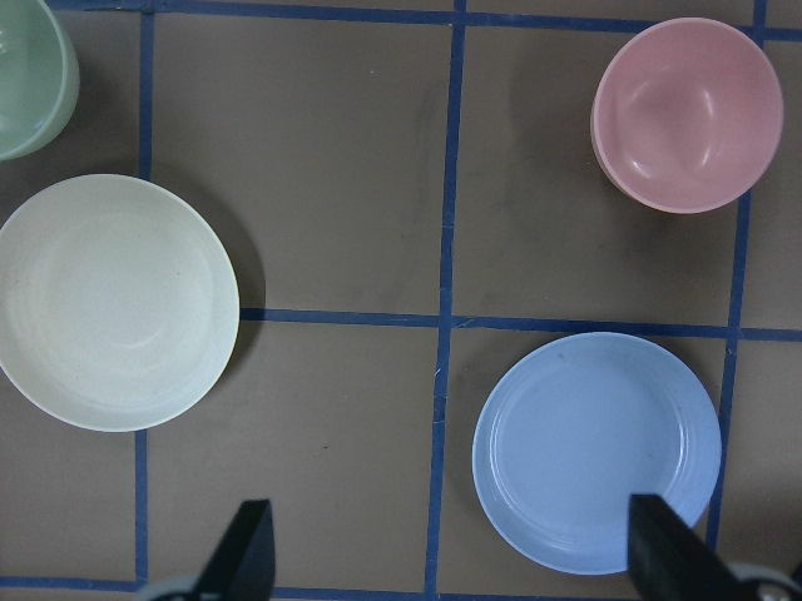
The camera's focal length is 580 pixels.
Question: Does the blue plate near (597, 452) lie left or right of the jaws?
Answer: Right

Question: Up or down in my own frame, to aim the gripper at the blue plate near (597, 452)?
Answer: Down

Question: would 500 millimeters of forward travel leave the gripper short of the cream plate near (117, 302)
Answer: No

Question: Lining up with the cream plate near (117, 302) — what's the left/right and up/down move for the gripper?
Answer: 245 millimeters to the left and 22 millimeters up

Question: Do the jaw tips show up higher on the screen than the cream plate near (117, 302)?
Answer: No

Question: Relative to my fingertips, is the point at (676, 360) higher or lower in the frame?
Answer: Higher

